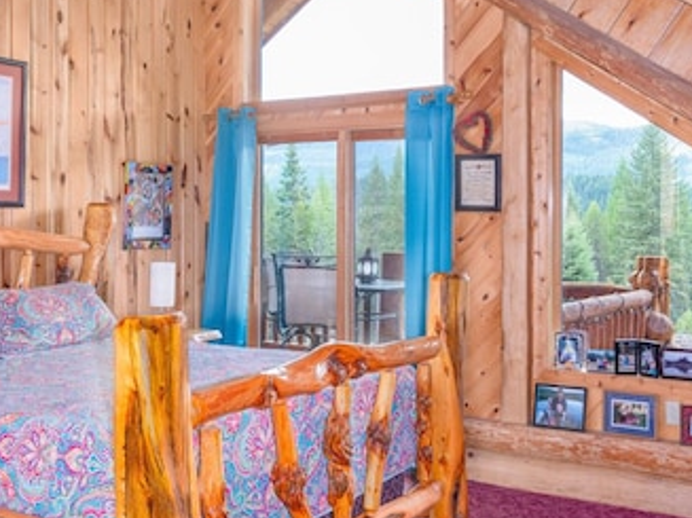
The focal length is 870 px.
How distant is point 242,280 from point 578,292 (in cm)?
215

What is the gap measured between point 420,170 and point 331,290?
3.66 ft

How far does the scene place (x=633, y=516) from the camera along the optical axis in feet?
13.7

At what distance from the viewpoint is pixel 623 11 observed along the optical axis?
382cm

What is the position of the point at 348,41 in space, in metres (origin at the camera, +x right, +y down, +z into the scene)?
(0.01, -1.37, 5.40)

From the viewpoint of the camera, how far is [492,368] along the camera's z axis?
4810 millimetres

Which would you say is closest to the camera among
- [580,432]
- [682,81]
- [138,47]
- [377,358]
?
[377,358]

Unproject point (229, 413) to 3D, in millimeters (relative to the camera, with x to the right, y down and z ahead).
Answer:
(-316, 419, 2390)

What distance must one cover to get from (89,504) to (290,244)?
11.4 ft

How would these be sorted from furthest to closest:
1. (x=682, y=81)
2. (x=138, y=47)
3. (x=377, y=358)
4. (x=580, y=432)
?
(x=138, y=47) → (x=580, y=432) → (x=682, y=81) → (x=377, y=358)

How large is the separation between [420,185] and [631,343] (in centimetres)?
142

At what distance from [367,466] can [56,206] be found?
9.13 ft

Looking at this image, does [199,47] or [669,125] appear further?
[199,47]

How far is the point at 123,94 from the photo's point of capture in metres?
5.39

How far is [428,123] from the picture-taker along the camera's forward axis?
488 cm

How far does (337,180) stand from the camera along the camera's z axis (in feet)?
18.0

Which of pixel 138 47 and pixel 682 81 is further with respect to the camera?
pixel 138 47

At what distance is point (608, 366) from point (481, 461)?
0.88 meters

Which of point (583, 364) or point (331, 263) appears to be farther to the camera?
point (331, 263)

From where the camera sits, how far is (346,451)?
2764 millimetres

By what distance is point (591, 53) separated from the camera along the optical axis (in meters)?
4.28

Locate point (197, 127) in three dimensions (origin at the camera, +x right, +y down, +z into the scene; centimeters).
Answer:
(-101, -90, 593)

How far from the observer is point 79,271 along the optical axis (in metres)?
5.03
